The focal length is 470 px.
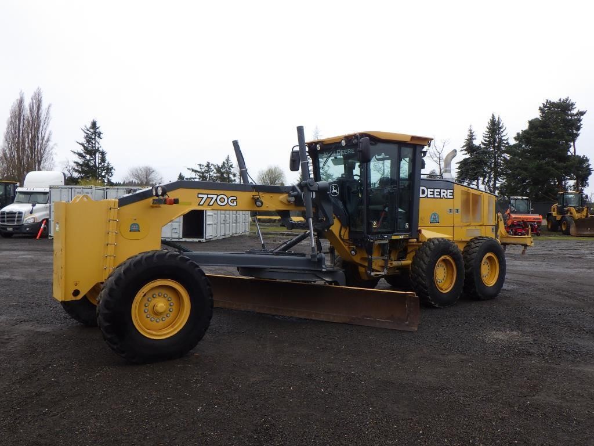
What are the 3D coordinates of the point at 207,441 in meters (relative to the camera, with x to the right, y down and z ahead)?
(-0.60, 1.46, 3.16)

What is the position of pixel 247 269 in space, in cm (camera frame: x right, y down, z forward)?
(-70, 66, 669)

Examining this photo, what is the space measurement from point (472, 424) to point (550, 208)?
136 feet

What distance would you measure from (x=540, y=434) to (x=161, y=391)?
2.92 meters

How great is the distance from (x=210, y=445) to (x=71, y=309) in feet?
11.4

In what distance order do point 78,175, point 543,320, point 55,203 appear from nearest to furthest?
point 55,203
point 543,320
point 78,175

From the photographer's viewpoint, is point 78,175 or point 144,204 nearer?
point 144,204

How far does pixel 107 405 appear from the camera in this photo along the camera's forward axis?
3.69 metres

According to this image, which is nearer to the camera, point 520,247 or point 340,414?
point 340,414

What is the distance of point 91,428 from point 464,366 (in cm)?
345

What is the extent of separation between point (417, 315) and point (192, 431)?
3.37 meters

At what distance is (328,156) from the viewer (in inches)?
295

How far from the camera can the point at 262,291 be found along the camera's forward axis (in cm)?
694

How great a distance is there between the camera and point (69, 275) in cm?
464

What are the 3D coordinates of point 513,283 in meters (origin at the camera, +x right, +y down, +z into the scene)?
(4.82, 1.34, 10.55)

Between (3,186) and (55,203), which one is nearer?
(55,203)

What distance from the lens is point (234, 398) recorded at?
385 centimetres

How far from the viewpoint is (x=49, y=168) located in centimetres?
4456

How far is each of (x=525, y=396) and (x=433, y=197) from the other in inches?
180

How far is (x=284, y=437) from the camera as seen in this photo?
324 cm

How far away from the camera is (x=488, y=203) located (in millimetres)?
9383

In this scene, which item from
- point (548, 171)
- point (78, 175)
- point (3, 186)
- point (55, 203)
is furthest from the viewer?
point (78, 175)

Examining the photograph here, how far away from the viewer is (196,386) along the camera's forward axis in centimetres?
409
